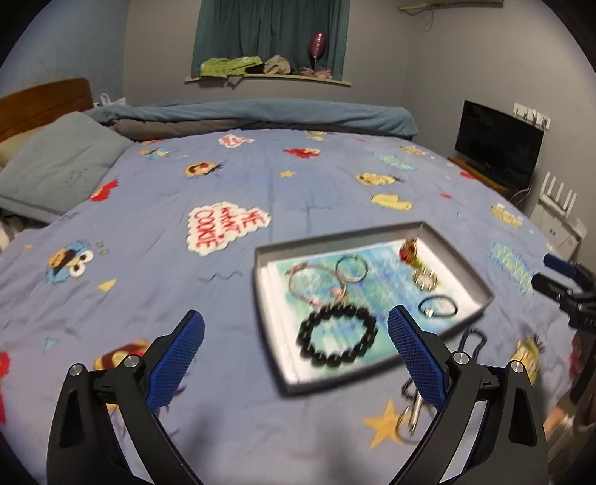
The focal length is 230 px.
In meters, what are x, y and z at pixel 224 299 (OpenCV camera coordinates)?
(-0.090, 0.069, 0.269)

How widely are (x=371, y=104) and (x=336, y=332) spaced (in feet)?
8.41

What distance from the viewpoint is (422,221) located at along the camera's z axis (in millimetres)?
366

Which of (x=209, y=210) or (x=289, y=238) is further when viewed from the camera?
(x=209, y=210)

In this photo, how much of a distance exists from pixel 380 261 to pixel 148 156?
2.640ft

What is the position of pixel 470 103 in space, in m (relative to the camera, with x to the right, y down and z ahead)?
(1.275, -1.039, 1.133)

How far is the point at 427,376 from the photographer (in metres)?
0.06

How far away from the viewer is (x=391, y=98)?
208.4 centimetres

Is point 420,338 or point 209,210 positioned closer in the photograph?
point 420,338

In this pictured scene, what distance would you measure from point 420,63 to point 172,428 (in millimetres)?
2863

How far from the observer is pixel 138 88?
4.714 ft

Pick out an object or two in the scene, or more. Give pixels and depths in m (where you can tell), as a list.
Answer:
- grey shallow tray (482,289): 0.251 m
- black hair tie (437,306)
- black bead bracelet (336,336)

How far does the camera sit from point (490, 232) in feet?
1.40

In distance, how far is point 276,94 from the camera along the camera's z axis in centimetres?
189.3

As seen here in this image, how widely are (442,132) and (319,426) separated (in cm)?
225.4

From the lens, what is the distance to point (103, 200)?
0.41 m

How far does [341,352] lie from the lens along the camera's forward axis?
220mm

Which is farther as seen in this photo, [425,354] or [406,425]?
[406,425]
